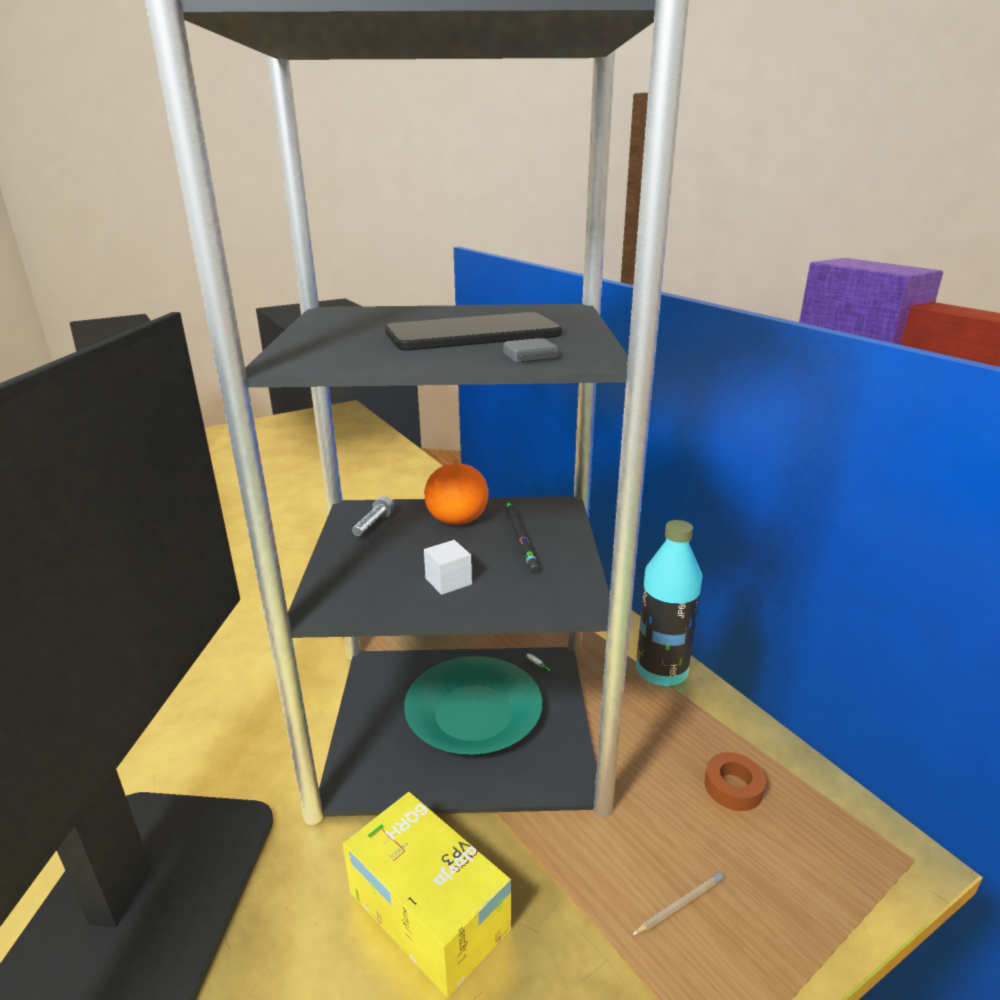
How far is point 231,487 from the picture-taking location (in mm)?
1389

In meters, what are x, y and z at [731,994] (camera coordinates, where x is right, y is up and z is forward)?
(0.182, -0.390, 0.552)

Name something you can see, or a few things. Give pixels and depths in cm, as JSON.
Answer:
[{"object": "box", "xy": [429, 890], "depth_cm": 56.1}, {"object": "block", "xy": [448, 567], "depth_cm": 63.8}]

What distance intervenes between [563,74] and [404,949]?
301.4cm

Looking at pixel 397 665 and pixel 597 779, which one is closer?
pixel 597 779

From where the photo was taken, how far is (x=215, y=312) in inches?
18.39

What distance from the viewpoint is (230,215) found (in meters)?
3.251

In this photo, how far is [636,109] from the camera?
2.547m

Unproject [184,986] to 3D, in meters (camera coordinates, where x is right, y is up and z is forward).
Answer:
(-0.249, -0.384, 0.553)

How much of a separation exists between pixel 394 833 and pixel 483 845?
0.109m

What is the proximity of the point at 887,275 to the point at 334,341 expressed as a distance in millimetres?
1700

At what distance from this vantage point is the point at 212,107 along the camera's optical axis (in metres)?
3.053

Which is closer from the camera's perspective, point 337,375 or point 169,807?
point 337,375

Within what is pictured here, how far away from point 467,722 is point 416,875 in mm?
235

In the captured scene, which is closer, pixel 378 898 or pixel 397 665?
pixel 378 898

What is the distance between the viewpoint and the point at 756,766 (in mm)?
730

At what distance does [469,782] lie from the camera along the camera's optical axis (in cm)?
72.9

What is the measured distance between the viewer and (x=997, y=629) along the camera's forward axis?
0.882m
